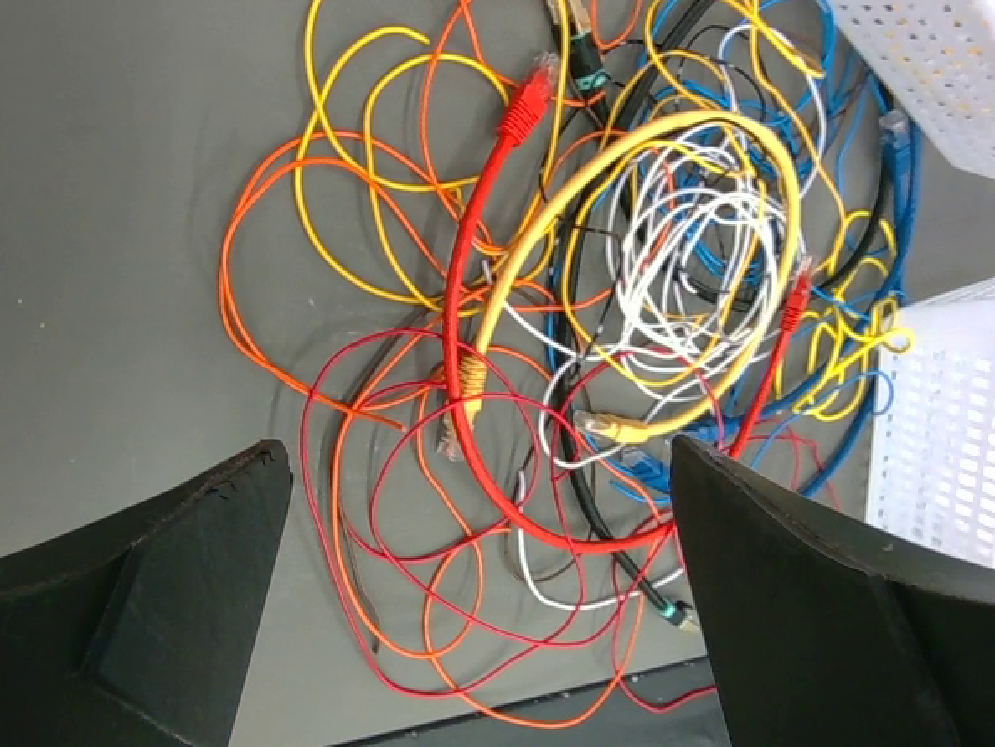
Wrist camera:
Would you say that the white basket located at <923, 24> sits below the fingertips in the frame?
No.

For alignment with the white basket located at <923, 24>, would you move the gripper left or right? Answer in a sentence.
Measured against the claw, the white basket located at <923, 24> lies right.

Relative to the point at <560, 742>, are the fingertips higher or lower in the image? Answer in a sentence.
In the image, the fingertips appear higher than the point at <560, 742>.

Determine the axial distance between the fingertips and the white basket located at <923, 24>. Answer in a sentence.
The gripper's remaining advance to be level with the white basket located at <923, 24> is 224 mm.

